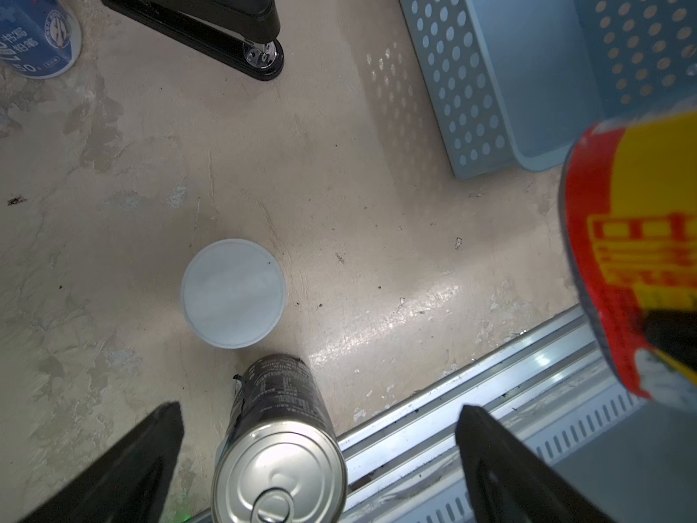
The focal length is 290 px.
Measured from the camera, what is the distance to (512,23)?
0.999 feet

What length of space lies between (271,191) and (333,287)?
0.10m

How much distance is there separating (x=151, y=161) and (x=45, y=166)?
80mm

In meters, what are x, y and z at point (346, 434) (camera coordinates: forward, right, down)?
(0.277, -0.003, 0.150)

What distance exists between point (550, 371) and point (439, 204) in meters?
0.20

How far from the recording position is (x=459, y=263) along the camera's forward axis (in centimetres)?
29.9

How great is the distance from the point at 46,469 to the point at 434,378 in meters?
0.34

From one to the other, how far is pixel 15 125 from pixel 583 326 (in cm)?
55.0

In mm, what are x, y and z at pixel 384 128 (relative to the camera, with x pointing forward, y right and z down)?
(277, 33, -118)

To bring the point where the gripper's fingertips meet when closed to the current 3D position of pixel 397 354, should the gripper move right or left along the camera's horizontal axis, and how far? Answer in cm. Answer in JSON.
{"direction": "right", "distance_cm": 5.3}

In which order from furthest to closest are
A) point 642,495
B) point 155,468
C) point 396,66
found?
point 642,495 → point 396,66 → point 155,468

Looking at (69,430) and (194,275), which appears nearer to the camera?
(194,275)

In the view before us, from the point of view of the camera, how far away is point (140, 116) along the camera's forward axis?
0.23 m

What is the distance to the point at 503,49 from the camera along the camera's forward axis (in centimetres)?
30.3

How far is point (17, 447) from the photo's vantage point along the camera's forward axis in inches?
8.27

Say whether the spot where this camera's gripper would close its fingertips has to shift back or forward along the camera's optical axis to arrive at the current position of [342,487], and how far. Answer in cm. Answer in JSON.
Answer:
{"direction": "forward", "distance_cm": 7.0}

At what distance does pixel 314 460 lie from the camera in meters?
0.16

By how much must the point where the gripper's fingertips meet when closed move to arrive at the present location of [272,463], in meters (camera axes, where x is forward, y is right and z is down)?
(0.059, -0.032, 0.052)

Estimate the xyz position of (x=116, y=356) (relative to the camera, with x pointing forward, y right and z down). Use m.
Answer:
(0.226, -0.191, 0.073)

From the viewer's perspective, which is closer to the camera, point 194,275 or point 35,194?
point 194,275

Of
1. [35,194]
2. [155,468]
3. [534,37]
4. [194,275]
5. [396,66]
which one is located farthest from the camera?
[534,37]

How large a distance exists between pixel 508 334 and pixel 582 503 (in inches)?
10.78

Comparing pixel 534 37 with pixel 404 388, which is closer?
pixel 404 388

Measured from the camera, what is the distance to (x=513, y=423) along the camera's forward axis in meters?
0.32

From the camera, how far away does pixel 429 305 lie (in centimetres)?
29.3

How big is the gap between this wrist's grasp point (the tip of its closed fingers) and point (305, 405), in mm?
90

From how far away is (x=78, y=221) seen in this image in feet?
0.71
